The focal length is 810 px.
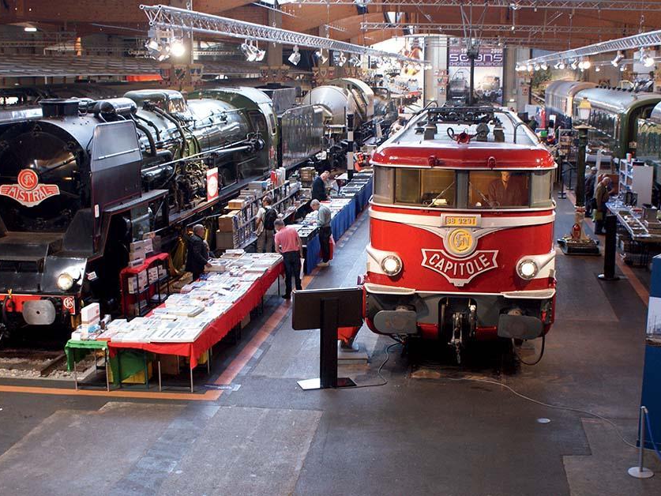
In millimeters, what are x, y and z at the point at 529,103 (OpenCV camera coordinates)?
(13919, -10142, 56079)

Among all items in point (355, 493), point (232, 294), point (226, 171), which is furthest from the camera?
point (226, 171)

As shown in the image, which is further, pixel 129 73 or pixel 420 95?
pixel 420 95

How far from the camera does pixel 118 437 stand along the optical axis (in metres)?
8.68

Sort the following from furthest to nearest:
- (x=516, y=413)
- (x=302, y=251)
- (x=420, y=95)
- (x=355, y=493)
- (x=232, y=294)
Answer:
(x=420, y=95), (x=302, y=251), (x=232, y=294), (x=516, y=413), (x=355, y=493)

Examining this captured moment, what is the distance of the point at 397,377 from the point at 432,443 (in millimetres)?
2014

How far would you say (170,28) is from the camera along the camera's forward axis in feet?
49.8

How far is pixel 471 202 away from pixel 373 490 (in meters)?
4.07

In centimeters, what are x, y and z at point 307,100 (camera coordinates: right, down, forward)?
(-86, -558, 3082)

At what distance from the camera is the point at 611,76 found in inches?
2192

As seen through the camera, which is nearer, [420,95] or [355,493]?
[355,493]

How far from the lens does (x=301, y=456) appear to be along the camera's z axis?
815 cm

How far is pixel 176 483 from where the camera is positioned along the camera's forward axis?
25.0 ft

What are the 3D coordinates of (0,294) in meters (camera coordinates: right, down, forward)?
(-4.35, 0.61, 10.97)

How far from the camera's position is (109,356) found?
10029 mm

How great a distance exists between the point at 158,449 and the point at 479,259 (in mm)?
4382

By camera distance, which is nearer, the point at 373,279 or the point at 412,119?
the point at 373,279

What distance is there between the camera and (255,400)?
380 inches

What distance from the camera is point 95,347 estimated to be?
32.4 feet

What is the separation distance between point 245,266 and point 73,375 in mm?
3509

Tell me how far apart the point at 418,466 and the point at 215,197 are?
366 inches

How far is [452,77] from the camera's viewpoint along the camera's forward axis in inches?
2407

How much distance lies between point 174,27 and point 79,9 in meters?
8.64
